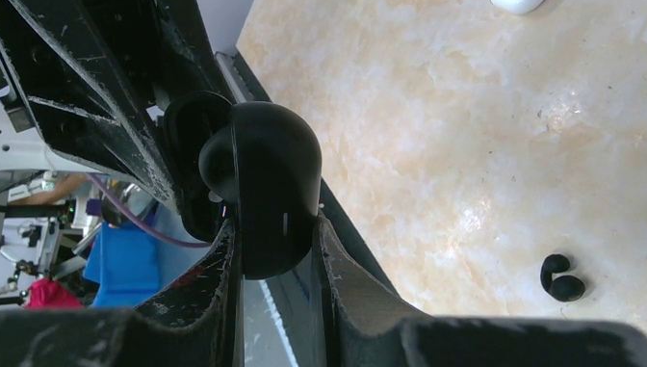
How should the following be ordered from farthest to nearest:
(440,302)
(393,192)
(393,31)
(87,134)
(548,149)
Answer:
(393,31) > (393,192) > (440,302) > (548,149) > (87,134)

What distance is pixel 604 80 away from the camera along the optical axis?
0.257 m

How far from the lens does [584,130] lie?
26.2cm

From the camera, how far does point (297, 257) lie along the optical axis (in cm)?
13.0

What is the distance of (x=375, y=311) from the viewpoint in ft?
0.239

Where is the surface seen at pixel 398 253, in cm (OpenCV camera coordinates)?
(6.3, 6.0, 36.6)

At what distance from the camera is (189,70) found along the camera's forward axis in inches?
5.80

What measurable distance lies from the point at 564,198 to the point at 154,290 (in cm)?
76.2

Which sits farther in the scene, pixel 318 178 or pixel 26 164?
pixel 26 164

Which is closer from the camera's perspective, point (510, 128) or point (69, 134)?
point (69, 134)

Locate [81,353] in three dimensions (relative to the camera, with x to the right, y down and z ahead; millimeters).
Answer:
(-19, 13, 31)

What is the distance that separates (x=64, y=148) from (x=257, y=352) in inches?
16.22

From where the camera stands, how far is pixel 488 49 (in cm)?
32.0

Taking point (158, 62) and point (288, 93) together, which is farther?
point (288, 93)

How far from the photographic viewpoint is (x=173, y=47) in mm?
149

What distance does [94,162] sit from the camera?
0.153 metres

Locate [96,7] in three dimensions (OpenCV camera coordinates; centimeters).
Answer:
(-8.6, -6.7, 14.9)

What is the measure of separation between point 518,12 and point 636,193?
0.140 m

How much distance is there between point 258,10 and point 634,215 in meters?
0.578

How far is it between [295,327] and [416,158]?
23.0 centimetres

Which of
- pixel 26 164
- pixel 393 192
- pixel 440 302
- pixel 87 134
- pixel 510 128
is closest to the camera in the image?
pixel 87 134

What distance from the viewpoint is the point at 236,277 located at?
0.090m

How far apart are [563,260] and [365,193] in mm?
184
